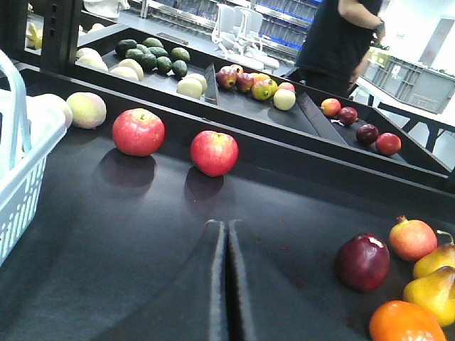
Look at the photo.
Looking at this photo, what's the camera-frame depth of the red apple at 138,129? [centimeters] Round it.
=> 66 centimeters
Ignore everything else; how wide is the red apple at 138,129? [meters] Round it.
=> 0.10 meters
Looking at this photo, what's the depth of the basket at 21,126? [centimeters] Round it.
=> 31 centimeters
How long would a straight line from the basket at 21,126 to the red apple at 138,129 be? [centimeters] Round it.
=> 36 centimeters
